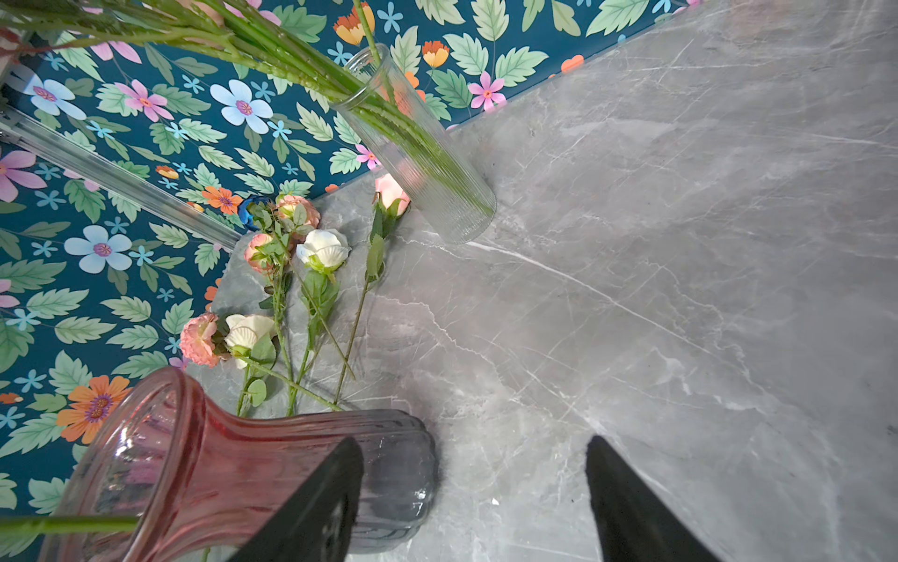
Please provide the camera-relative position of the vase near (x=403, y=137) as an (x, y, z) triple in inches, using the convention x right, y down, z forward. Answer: (-2.2, -4.7, 11.7)
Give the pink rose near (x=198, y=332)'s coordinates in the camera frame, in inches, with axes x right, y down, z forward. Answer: (-16.7, 3.4, 19.7)
